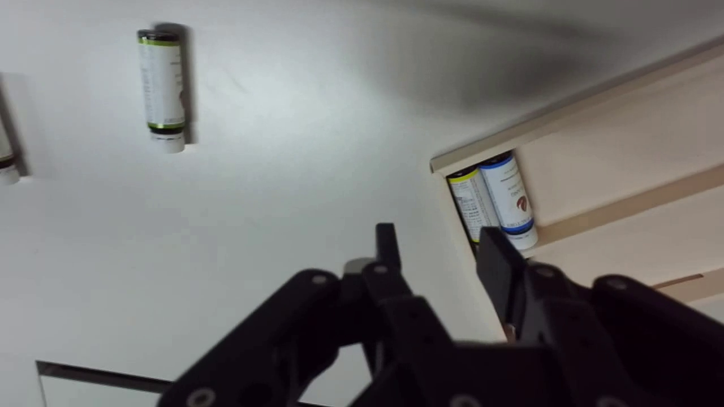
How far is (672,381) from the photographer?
104 millimetres

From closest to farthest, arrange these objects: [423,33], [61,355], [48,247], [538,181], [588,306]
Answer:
1. [588,306]
2. [423,33]
3. [538,181]
4. [48,247]
5. [61,355]

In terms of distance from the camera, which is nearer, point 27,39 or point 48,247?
point 27,39

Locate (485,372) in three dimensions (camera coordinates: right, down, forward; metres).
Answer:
(0.025, 0.035, 0.087)

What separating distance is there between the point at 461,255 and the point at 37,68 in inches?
13.33

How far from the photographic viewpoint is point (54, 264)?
1.172 feet

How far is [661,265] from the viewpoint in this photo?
339 mm

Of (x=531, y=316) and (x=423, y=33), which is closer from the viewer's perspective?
(x=531, y=316)

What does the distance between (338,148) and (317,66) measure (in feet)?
0.20

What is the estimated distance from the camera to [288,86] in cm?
28.8

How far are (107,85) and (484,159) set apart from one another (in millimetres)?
273

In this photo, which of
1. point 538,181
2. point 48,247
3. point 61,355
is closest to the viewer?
point 538,181

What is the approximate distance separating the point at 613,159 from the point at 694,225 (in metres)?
0.09

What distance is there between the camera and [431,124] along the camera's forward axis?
29.6cm

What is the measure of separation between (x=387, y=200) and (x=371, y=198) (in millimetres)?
12

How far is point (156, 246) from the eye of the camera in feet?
1.14

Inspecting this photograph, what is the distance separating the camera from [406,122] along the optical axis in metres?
0.30

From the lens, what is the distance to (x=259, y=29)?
27.3cm

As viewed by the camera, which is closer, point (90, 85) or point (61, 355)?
point (90, 85)

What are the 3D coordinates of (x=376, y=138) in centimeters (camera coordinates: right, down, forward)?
(0.9, -4.9, 30.2)

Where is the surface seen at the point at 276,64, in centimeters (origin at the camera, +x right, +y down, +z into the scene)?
(-5.9, -9.6, 28.2)

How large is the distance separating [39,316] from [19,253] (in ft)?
0.22

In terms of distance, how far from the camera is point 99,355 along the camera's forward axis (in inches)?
15.80
